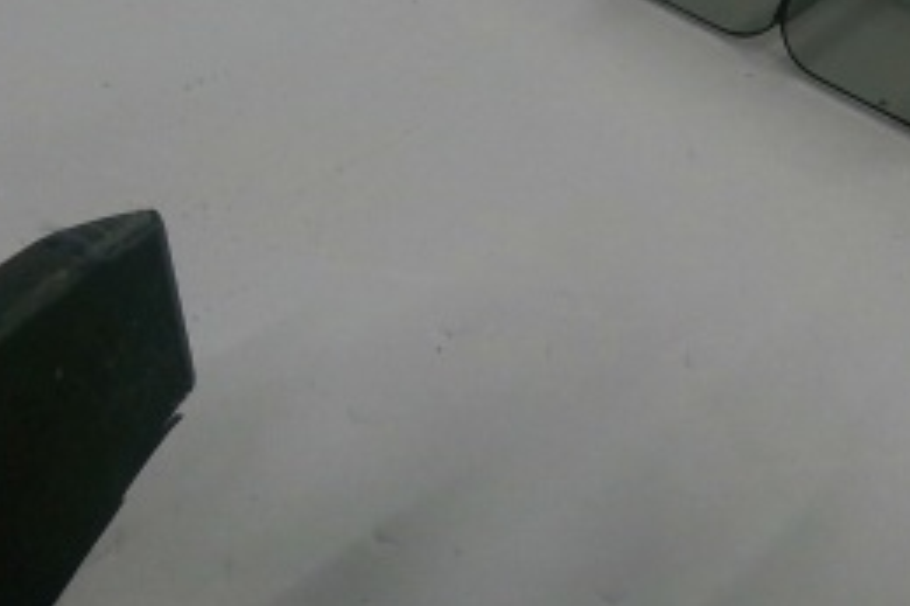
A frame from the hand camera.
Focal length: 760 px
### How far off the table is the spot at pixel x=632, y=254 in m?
0.000

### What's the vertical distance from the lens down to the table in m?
0.116

